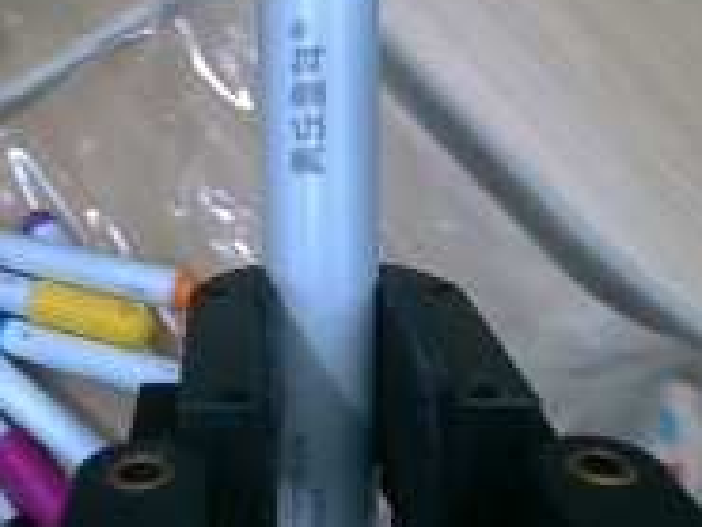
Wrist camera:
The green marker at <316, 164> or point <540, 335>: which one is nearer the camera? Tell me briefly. Going with the green marker at <316, 164>.
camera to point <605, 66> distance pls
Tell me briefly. I'd say 37.8 cm.
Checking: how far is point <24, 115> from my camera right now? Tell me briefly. The camera is 34.1 cm from point <24, 115>.
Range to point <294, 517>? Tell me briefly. 10.2 cm, roughly.
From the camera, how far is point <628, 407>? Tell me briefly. Its depth is about 33.6 cm.
